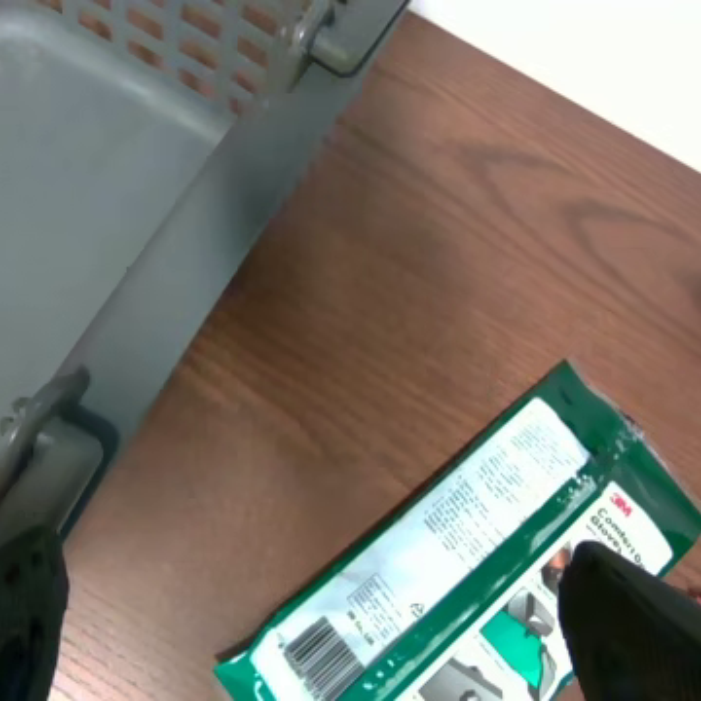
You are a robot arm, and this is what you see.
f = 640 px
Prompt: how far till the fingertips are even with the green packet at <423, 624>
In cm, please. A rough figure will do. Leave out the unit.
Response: 18

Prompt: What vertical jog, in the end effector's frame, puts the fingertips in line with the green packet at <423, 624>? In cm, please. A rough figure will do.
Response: down 22

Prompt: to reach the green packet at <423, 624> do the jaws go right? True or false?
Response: true

